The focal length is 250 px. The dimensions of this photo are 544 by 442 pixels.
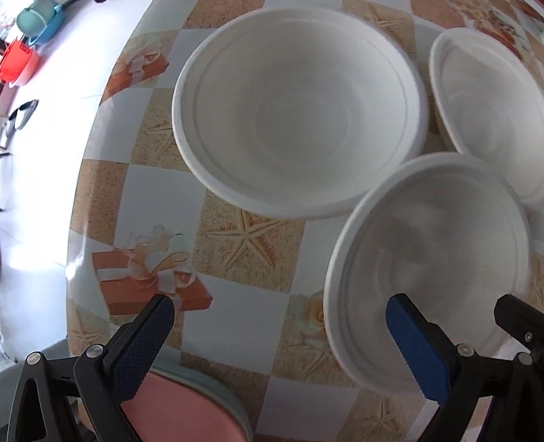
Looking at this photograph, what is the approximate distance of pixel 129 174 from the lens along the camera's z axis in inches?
6.52

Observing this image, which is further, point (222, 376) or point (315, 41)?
point (222, 376)

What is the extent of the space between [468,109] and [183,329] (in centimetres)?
27.5

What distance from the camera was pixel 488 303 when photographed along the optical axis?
0.109 metres

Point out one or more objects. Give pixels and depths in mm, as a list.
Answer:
- pink plate (198, 429): 148 mm
- large bowl (300, 111): 155 mm
- desk (244, 305): 156 mm

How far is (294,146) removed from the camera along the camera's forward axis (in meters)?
0.156

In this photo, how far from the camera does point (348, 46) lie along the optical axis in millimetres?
123

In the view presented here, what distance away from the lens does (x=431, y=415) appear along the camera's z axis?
13.8 cm

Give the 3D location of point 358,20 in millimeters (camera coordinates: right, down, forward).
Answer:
(49, -117, 107)

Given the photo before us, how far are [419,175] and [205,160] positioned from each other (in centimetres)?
10.3

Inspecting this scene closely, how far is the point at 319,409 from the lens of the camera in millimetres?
149

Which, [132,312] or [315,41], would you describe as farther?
[132,312]

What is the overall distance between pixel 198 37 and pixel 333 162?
154mm

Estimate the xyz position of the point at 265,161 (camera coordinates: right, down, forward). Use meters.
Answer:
(-0.004, -0.037, 0.156)

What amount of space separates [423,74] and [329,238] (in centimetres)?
15.0

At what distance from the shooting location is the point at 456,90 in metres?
0.144

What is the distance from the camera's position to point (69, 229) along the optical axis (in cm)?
17.2
